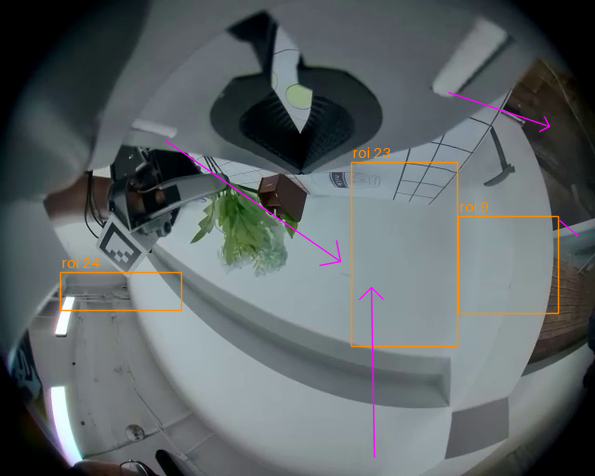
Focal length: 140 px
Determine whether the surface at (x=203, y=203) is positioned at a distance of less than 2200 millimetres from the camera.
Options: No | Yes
Yes

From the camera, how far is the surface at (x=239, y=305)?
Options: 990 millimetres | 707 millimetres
707 millimetres

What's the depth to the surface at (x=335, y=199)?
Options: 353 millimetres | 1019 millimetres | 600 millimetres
600 millimetres

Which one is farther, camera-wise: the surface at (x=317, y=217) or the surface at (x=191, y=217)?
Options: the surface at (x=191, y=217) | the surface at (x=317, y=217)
the surface at (x=191, y=217)

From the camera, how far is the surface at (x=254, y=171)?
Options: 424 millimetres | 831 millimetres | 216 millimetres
424 millimetres

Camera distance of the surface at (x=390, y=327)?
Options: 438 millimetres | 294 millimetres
438 millimetres

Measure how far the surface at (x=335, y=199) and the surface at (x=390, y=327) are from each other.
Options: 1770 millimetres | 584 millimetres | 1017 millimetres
584 millimetres

